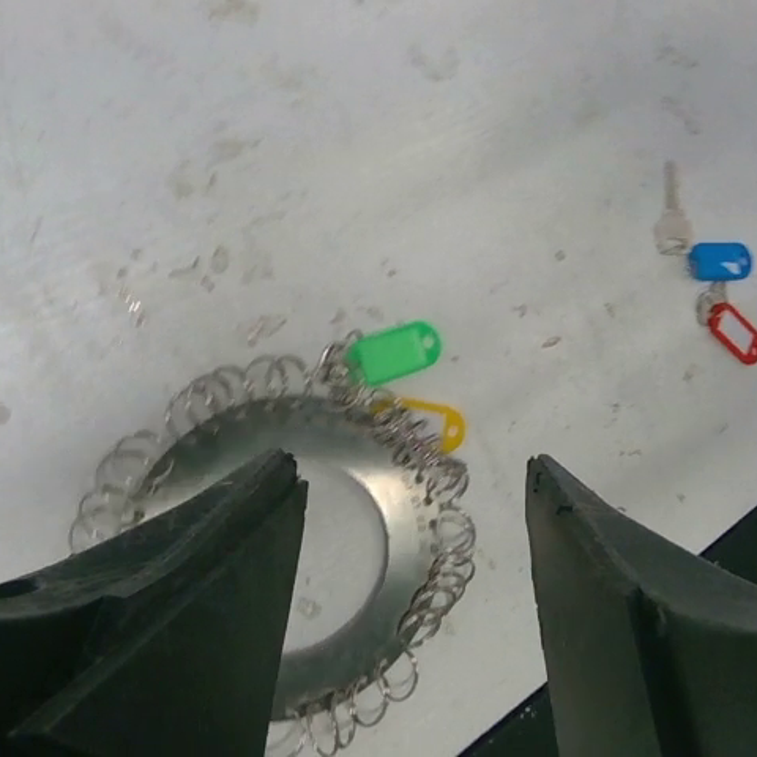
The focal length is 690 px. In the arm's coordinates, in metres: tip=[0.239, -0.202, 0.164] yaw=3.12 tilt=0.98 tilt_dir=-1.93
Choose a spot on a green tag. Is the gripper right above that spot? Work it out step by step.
Green tag: pixel (393, 354)
Going straight down, the gripper lands at: (260, 431)
Offset right in the image ≈ 0.058 m
Offset up in the image ≈ 0.035 m
Image right, in the arm's axes = (cos(yaw), sin(yaw)) = (cos(3.12), sin(3.12)) = (-1.000, 0.022)
Image up, in the arm's axes = (-sin(yaw), cos(yaw)) = (-0.022, -1.000)
Move = offset right × image right + offset up × image up = 0.058 × (-1.000, 0.022) + 0.035 × (-0.022, -1.000) = (-0.059, -0.034) m
New position = tip + move = (0.239, -0.202) + (-0.059, -0.034) = (0.180, -0.236) m
Distance to move = √((-0.059)² + (-0.034)²) = 0.068 m
Lined up (within 0.02 m)? 0.068 ≥ 0.02, so no
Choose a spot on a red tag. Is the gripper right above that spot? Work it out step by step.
Red tag: pixel (735, 335)
Going straight down, the gripper lands at: (260, 431)
Offset right in the image ≈ 0.278 m
Offset up in the image ≈ 0.053 m
Image right, in the arm's axes = (cos(yaw), sin(yaw)) = (cos(3.12), sin(3.12)) = (-1.000, 0.022)
Image up, in the arm's axes = (-sin(yaw), cos(yaw)) = (-0.022, -1.000)
Move = offset right × image right + offset up × image up = 0.278 × (-1.000, 0.022) + 0.053 × (-0.022, -1.000) = (-0.279, -0.047) m
New position = tip + move = (0.239, -0.202) + (-0.279, -0.047) = (-0.040, -0.249) m
Distance to move = √((-0.279)² + (-0.047)²) = 0.283 m
Lined up (within 0.02 m)? 0.283 ≥ 0.02, so no
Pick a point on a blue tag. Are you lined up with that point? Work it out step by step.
Blue tag: pixel (718, 259)
Going straight down, the gripper lands at: (260, 431)
Offset right in the image ≈ 0.257 m
Offset up in the image ≈ 0.096 m
Image right, in the arm's axes = (cos(yaw), sin(yaw)) = (cos(3.12), sin(3.12)) = (-1.000, 0.022)
Image up, in the arm's axes = (-sin(yaw), cos(yaw)) = (-0.022, -1.000)
Move = offset right × image right + offset up × image up = 0.257 × (-1.000, 0.022) + 0.096 × (-0.022, -1.000) = (-0.259, -0.090) m
New position = tip + move = (0.239, -0.202) + (-0.259, -0.090) = (-0.020, -0.292) m
Distance to move = √((-0.259)² + (-0.090)²) = 0.274 m
Lined up (within 0.02 m)? 0.274 ≥ 0.02, so no
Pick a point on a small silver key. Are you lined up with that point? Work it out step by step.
Small silver key: pixel (671, 227)
Going straight down, the gripper lands at: (260, 431)
Offset right in the image ≈ 0.228 m
Offset up in the image ≈ 0.112 m
Image right, in the arm's axes = (cos(yaw), sin(yaw)) = (cos(3.12), sin(3.12)) = (-1.000, 0.022)
Image up, in the arm's axes = (-sin(yaw), cos(yaw)) = (-0.022, -1.000)
Move = offset right × image right + offset up × image up = 0.228 × (-1.000, 0.022) + 0.112 × (-0.022, -1.000) = (-0.230, -0.107) m
New position = tip + move = (0.239, -0.202) + (-0.230, -0.107) = (0.009, -0.309) m
Distance to move = √((-0.230)² + (-0.107)²) = 0.254 m
Lined up (within 0.02 m)? 0.254 ≥ 0.02, so no
